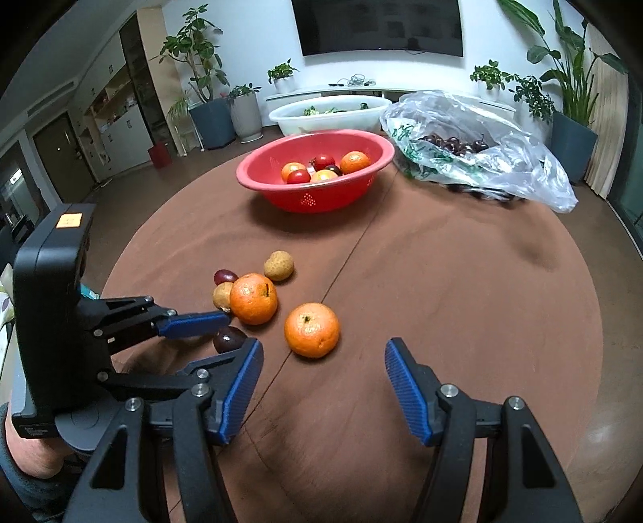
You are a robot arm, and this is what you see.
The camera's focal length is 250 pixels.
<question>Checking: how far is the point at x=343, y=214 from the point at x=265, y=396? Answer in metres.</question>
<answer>0.203 metres or so.</answer>
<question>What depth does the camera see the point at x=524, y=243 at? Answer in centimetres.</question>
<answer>It's about 20.5 centimetres away.</answer>
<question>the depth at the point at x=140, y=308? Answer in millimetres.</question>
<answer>Depth: 156 millimetres.</answer>
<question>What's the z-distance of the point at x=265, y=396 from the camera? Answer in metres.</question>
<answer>About 0.151 metres from the camera.</answer>
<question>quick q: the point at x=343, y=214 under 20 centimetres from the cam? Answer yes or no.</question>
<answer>No</answer>
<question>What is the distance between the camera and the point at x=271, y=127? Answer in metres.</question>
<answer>Close to 2.158 metres.</answer>
